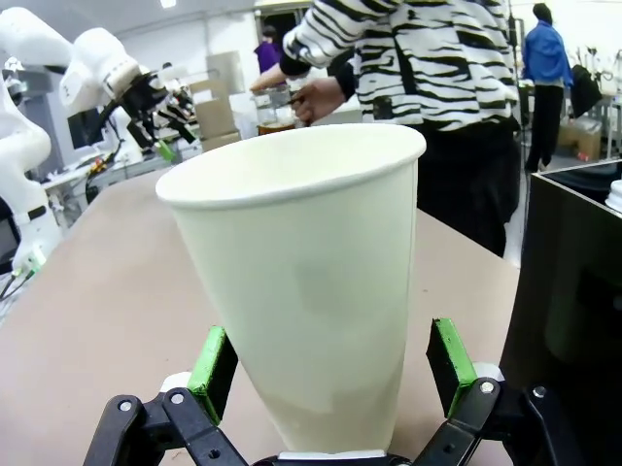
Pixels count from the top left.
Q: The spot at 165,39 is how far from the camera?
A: 520.9 centimetres
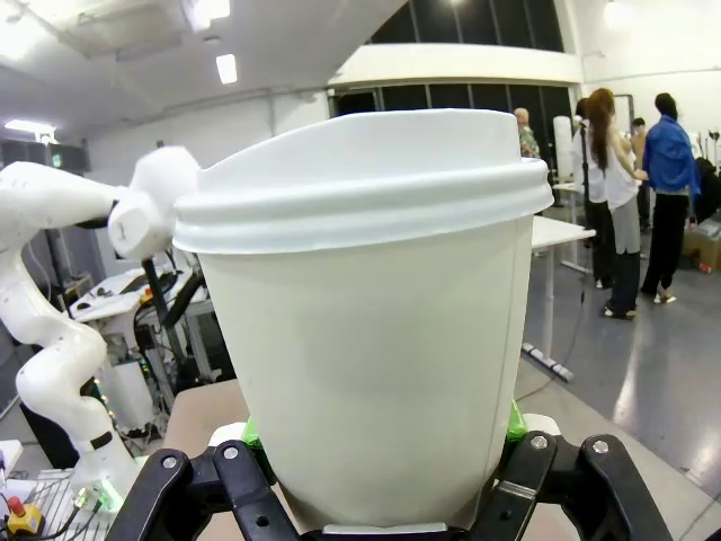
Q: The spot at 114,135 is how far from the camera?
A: 544.6 centimetres
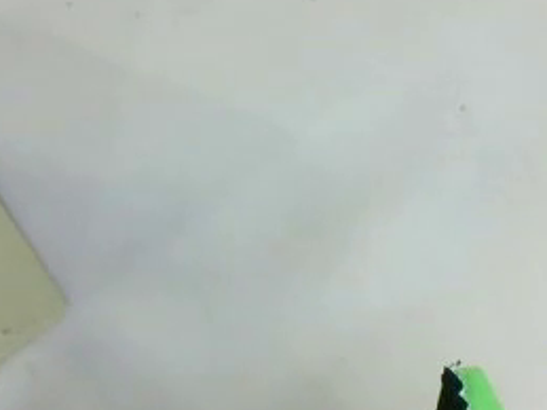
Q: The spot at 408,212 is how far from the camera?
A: 23.9 centimetres
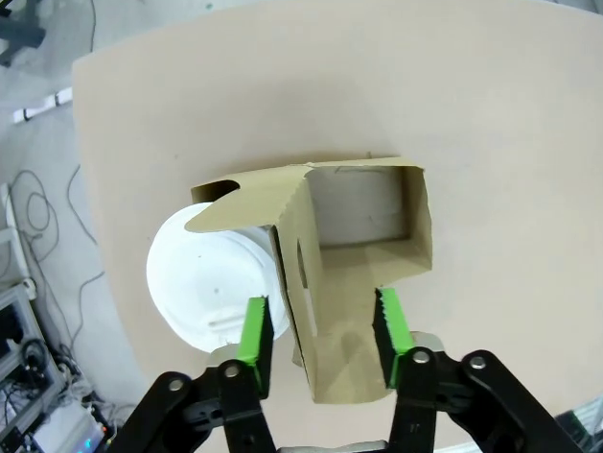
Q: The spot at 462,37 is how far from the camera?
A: 29.5 centimetres
